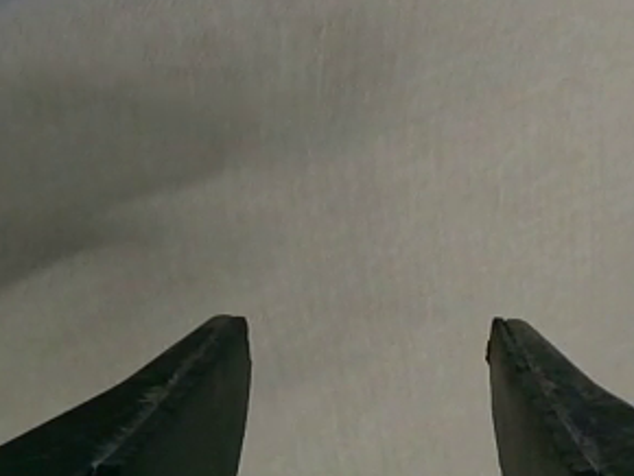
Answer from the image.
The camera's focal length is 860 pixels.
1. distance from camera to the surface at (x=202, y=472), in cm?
It's roughly 11.5 centimetres from the lens.
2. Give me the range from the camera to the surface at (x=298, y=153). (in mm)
Maybe 177 millimetres.
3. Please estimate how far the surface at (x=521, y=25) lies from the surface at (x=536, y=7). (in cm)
It's about 0.6 centimetres.
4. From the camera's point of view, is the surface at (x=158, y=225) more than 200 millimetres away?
no
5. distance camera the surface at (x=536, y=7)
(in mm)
The camera is 199 millimetres from the surface at (x=536, y=7).
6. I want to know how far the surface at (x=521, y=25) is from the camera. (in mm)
About 199 millimetres from the camera.
